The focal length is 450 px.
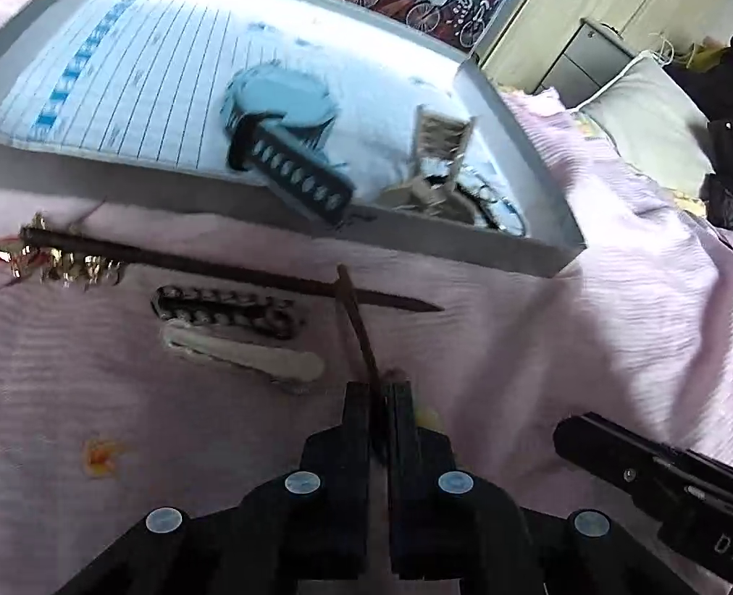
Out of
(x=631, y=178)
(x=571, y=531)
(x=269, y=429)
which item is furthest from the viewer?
(x=631, y=178)

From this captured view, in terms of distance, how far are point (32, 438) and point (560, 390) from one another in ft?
0.70

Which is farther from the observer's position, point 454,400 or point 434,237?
point 434,237

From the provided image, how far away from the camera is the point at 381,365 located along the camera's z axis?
16.8 cm

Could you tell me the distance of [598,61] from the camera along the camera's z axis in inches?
38.70

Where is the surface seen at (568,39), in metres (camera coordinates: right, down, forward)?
(0.600, -0.762, 1.060)

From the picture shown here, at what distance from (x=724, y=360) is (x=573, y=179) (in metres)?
0.20

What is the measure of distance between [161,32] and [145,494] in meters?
0.27

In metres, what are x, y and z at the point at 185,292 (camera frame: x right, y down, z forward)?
(-0.064, -0.002, 0.149)

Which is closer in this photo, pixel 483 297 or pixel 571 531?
pixel 571 531

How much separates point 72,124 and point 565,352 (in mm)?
274

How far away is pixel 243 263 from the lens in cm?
16.7

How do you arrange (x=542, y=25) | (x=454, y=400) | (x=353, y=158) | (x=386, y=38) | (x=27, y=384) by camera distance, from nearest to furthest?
(x=27, y=384) < (x=454, y=400) < (x=353, y=158) < (x=386, y=38) < (x=542, y=25)

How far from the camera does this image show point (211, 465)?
0.12 meters

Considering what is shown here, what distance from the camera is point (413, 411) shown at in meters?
0.11

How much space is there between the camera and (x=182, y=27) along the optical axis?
245 millimetres

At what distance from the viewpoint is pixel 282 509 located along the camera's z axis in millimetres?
70

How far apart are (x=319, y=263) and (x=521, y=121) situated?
0.27 m

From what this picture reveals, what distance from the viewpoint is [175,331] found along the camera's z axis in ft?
0.46

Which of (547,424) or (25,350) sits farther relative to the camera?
(547,424)

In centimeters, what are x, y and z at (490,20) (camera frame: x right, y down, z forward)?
(33.5, -74.6, 100.0)

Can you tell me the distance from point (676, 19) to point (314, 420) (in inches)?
64.28

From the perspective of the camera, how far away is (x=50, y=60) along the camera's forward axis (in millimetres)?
175
